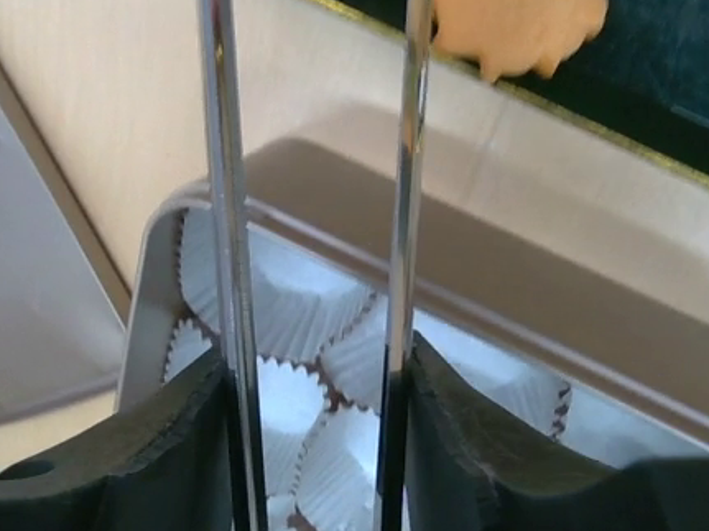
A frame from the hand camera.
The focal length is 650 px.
The picture puts the tin at (x=589, y=309) at a depth of 17.6 cm.
Seen from the camera, of the tray at (x=670, y=109) and the paper cups at (x=291, y=314) the further one is the paper cups.
The depth of pixel (x=667, y=181) is 17.5 cm.
The z-distance from the camera to pixel (x=620, y=457) is 20.2 cm.
The Euclidean distance from the paper cups at (x=291, y=314) to the tray at (x=670, y=109) measures 12.4 cm.
From the viewpoint of this photo, pixel (x=520, y=500) is 4.2 cm away.
